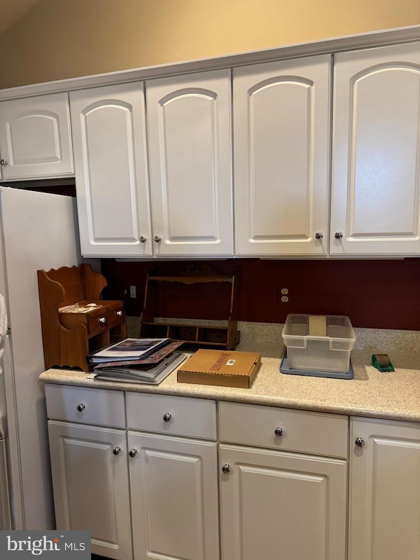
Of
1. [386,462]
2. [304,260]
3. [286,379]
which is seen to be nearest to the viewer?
[386,462]

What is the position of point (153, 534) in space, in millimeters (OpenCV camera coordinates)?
(-246, 1119, 1651)

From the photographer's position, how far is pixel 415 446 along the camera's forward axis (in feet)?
4.31

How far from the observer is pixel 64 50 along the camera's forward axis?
214 centimetres

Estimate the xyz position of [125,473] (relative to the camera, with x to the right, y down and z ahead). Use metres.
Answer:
(-0.37, 0.85, 1.66)

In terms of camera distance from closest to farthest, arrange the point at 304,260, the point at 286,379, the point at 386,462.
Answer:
1. the point at 386,462
2. the point at 286,379
3. the point at 304,260

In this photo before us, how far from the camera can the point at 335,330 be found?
171 cm

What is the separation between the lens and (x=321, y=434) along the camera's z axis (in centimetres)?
139

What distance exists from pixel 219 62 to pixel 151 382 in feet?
4.54

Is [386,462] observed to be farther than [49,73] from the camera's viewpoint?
No

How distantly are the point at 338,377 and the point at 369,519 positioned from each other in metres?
0.51

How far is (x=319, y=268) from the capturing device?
1917 millimetres

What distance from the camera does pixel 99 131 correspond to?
180 cm

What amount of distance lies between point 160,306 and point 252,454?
101 centimetres

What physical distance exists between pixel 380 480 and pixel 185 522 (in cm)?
82

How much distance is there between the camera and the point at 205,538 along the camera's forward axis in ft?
5.19

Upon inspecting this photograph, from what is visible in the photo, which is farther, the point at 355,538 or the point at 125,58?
the point at 125,58

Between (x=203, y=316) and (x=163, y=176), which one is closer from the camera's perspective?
(x=163, y=176)

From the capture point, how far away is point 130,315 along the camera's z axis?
7.39ft

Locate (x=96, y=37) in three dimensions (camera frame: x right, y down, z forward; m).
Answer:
(-0.63, -1.34, 2.08)

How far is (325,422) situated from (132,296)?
129cm

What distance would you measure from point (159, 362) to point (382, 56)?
1.54 m

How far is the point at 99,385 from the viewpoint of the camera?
1630 millimetres
